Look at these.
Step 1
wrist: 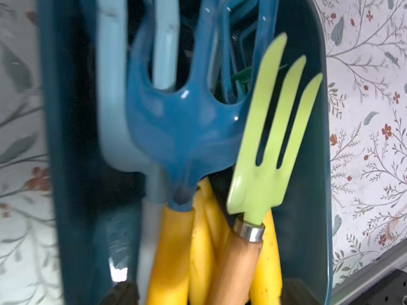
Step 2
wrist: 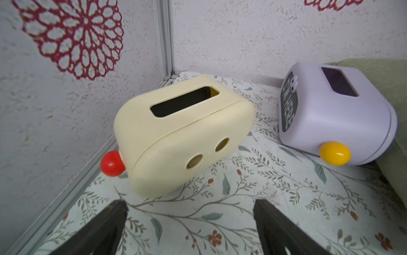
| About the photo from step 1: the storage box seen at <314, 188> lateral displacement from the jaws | Right 7.3 centimetres. |
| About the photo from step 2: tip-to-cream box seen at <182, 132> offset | Left 1.1 centimetres, up 2.0 centimetres and forward 6.1 centimetres. |
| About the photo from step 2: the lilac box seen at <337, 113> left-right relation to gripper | Right. |
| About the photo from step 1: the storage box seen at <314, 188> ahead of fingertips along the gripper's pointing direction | 8.4 centimetres. |
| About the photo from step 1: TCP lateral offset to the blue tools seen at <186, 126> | Left 1.5 centimetres. |
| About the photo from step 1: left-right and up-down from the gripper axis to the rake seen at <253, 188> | Right 2.2 centimetres and up 1.1 centimetres. |
